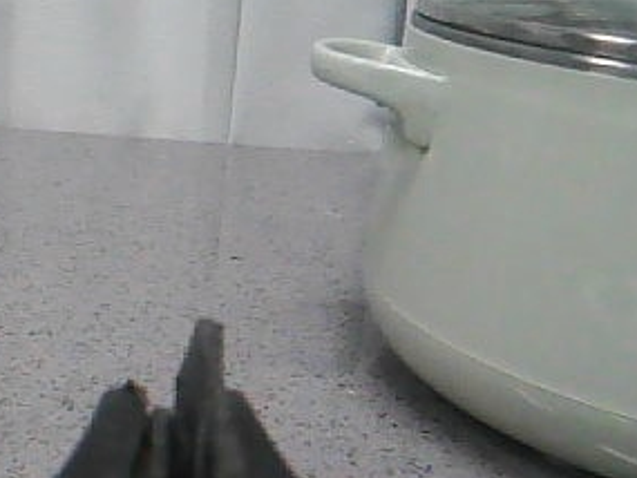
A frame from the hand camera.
the surface at 510,376 vs the surface at 155,333 nearer: the surface at 510,376
depth offset the surface at 70,48 relative to the surface at 108,443: 64.8 centimeters
distance from camera to the surface at 7,307: 44.6 centimeters
measured depth of the surface at 253,465: 10.3 centimeters
lens-to-surface at 77,474 distance: 9.9 centimeters
